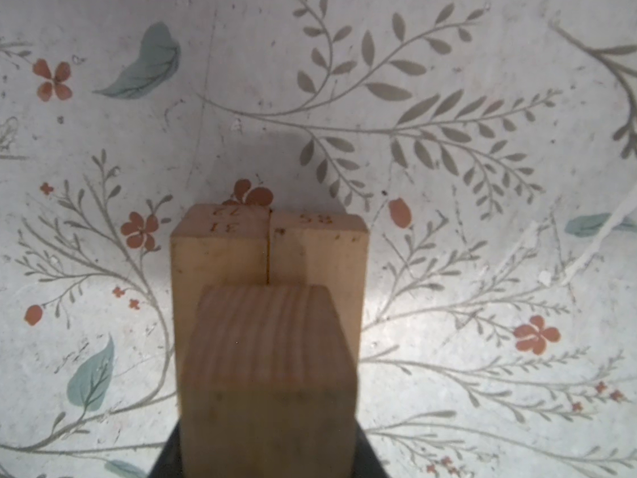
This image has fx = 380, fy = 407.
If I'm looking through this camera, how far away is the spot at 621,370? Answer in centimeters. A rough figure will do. ~15 cm
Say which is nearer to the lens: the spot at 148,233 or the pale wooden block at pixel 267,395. the pale wooden block at pixel 267,395
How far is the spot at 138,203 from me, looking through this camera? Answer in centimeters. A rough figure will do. ~12 cm
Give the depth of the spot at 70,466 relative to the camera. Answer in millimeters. ~146 mm
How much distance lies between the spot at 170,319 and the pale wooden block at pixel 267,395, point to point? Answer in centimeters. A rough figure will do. ~8 cm
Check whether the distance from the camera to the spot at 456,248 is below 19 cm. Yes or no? yes
